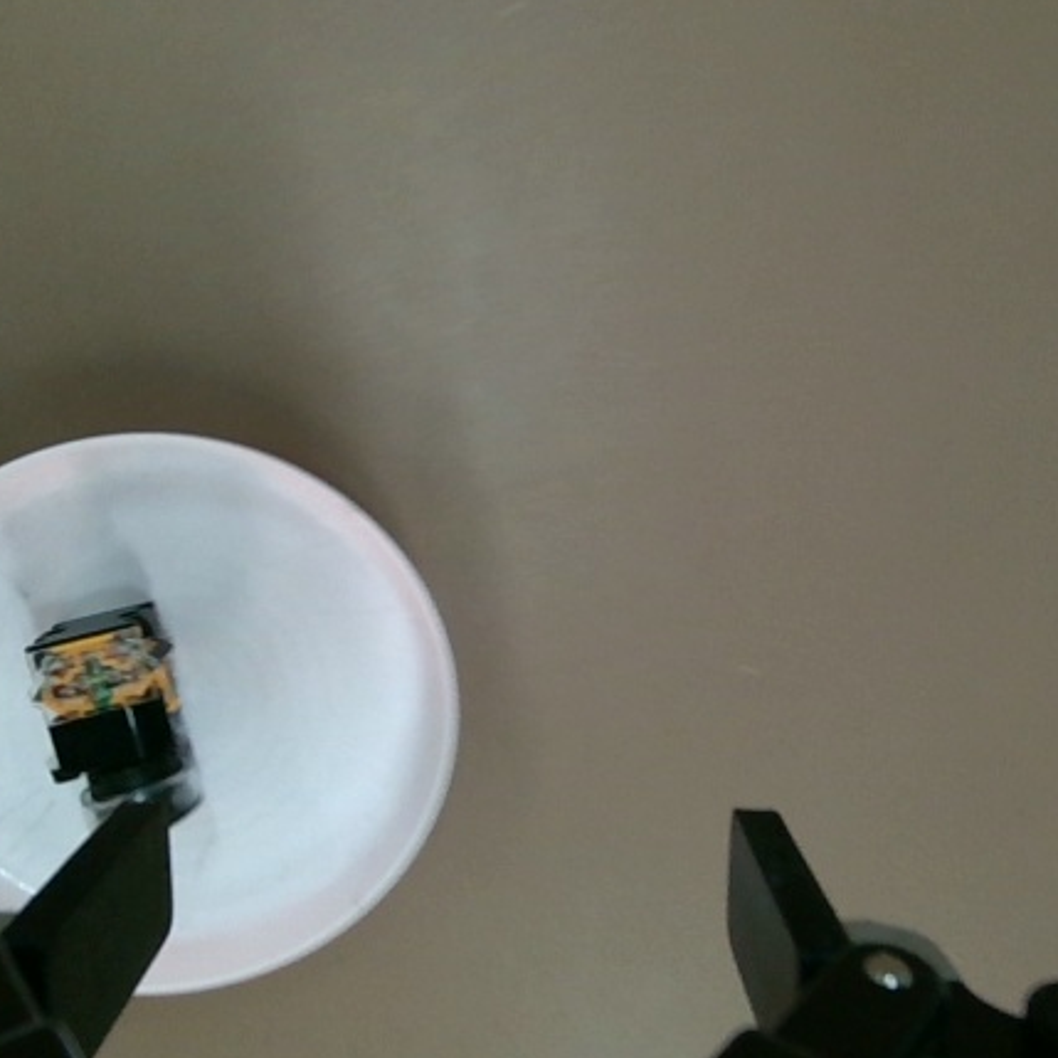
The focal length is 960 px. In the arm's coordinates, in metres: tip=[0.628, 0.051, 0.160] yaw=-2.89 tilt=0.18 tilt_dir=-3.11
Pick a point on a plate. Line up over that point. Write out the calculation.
Plate: pixel (314, 667)
Spot straight below the gripper: (403, 600)
Error right in the image ~ -0.029 m
Error up in the image ~ -0.022 m
Image right, in the arm's axes = (cos(yaw), sin(yaw)) = (cos(-2.89), sin(-2.89)) = (-0.969, -0.249)
Image up, in the arm's axes = (-sin(yaw), cos(yaw)) = (0.249, -0.969)
Move = error right * image right + error up * image up = -0.029 * (-0.969, -0.249) + (-0.022) * (0.249, -0.969) = (0.023, 0.029) m
Target = tip + move = (0.628, 0.051) + (0.023, 0.029) = (0.651, 0.080) m
Length of the move = sqrt(0.023**2 + 0.029**2) = 0.037 m
Lined up before moving (within 0.02 m)? 0.037 >= 0.02, so no
